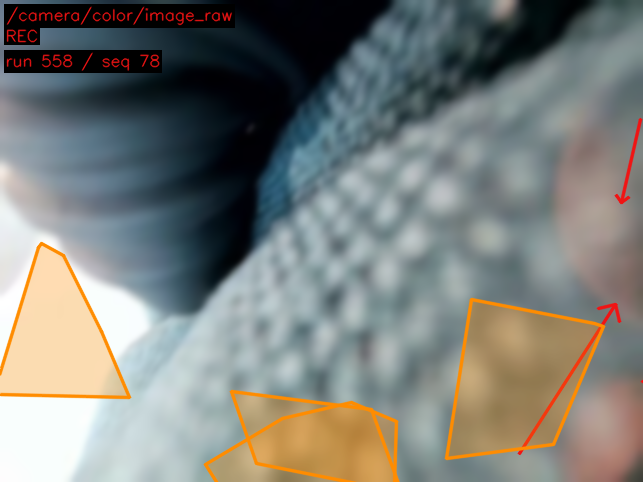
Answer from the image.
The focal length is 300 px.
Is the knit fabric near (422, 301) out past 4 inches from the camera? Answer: No.
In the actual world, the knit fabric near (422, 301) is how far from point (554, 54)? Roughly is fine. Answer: 2 inches.
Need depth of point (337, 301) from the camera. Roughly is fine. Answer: 3 inches.
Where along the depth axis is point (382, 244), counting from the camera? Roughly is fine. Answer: 3 inches.
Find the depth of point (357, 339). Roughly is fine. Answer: 3 inches.
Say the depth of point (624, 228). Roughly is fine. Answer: 2 inches.
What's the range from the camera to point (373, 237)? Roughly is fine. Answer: 3 inches.
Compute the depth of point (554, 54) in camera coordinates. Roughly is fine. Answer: 2 inches.
